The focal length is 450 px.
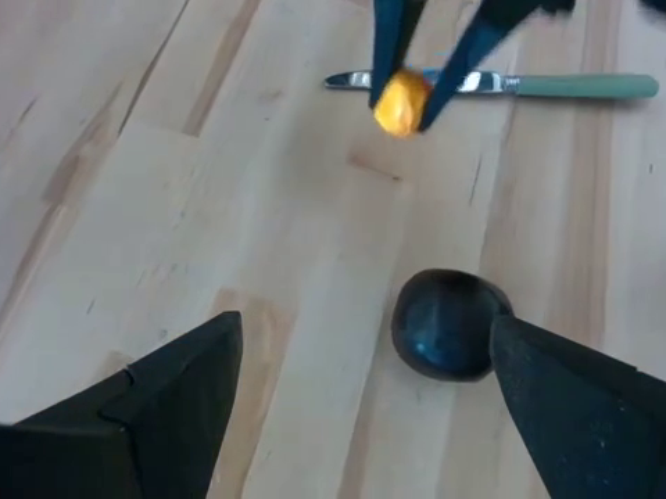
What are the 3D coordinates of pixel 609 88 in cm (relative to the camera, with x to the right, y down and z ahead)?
(18.0, -10.5, 29.4)

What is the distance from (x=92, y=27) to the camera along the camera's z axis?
0.281 metres

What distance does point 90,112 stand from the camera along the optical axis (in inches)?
10.32

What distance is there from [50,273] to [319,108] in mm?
178

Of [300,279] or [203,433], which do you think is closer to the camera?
[203,433]

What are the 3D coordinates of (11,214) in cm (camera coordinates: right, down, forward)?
(-17.3, -1.9, 23.8)

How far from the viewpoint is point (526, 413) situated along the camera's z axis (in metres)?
0.091

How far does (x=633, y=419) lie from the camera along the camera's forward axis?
0.064 metres

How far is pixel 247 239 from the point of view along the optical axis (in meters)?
0.247

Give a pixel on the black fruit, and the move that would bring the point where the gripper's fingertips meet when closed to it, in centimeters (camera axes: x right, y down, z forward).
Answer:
(444, 323), offset (4.0, 1.2, 8.6)

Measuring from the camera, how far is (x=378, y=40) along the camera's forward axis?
192 millimetres

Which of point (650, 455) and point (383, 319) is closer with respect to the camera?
point (650, 455)

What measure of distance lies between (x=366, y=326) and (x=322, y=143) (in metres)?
0.112

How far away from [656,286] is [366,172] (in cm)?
18.3

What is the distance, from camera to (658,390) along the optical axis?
0.225 feet

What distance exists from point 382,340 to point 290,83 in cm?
16.7

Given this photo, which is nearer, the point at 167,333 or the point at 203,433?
the point at 203,433

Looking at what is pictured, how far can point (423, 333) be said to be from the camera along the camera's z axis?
0.198 m
